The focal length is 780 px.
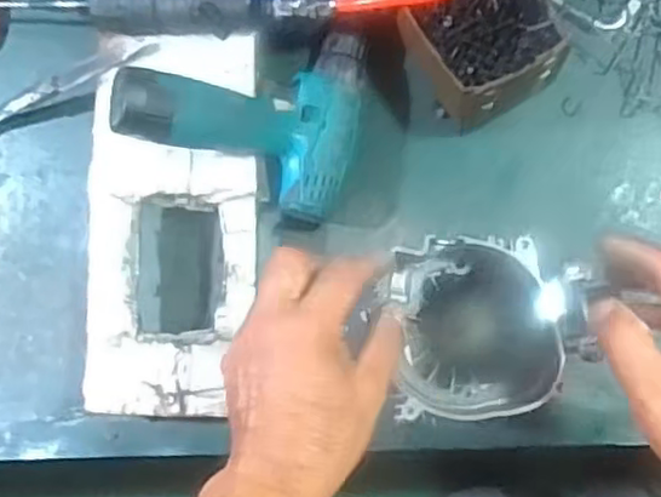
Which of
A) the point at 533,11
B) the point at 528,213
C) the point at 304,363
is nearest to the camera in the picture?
the point at 304,363

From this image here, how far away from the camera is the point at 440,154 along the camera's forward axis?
27.48 inches

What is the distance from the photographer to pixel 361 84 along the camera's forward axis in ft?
2.262

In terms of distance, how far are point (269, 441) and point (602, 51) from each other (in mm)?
465

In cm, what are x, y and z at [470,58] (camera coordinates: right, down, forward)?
(11.0, -14.9, 61.3)

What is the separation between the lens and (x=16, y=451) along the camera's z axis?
29.26 inches

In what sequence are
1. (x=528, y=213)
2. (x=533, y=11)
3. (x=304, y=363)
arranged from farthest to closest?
(x=528, y=213), (x=533, y=11), (x=304, y=363)

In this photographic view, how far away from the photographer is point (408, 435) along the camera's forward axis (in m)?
0.661

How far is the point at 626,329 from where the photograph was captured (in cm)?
39.8

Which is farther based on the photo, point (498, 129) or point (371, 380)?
point (498, 129)

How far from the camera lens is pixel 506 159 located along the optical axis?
688 mm

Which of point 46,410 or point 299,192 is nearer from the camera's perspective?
point 299,192

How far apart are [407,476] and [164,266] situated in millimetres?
826

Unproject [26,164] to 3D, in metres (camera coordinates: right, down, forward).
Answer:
(-0.283, -0.078, 0.764)

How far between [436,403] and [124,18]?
0.406 meters

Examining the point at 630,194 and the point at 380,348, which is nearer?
the point at 380,348

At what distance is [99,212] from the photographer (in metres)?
0.682

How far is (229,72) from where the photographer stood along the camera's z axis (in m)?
0.660

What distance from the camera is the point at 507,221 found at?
68.9 centimetres

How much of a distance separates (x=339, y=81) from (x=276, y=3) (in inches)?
3.22

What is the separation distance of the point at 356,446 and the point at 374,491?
3.416ft

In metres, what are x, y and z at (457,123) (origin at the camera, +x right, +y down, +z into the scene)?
(0.113, -0.111, 0.692)

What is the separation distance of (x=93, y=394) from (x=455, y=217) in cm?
34.5
